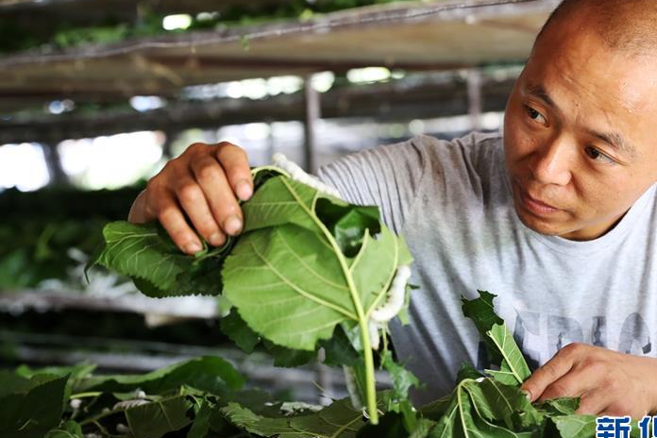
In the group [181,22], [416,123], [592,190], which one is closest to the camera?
[592,190]

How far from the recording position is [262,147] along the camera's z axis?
626 cm

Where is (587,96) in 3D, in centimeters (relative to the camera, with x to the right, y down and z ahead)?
(29, -14, 100)

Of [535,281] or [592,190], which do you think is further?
[535,281]

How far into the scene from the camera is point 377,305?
0.78m

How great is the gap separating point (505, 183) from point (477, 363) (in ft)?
0.92

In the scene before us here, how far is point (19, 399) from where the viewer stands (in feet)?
3.67

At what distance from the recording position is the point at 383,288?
780 millimetres

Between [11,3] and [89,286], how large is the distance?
1.57 metres

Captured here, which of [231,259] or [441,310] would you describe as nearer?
[231,259]

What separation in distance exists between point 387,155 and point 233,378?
421mm

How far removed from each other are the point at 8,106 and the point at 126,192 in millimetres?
843

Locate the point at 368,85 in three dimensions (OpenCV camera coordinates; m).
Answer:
(0.15, -0.51, 3.33)

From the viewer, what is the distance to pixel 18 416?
43.3 inches

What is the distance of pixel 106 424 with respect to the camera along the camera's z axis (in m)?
1.21

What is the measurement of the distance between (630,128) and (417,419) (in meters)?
0.43

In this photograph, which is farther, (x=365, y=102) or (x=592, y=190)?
(x=365, y=102)

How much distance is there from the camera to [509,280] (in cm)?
134

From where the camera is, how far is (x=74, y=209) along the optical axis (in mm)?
3705

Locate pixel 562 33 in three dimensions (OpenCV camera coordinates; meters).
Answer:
(0.28, -0.22, 1.05)

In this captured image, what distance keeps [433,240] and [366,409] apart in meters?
0.46

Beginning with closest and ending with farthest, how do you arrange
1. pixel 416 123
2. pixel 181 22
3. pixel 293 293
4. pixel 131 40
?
pixel 293 293 < pixel 131 40 < pixel 181 22 < pixel 416 123

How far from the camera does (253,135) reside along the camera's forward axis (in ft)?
21.4
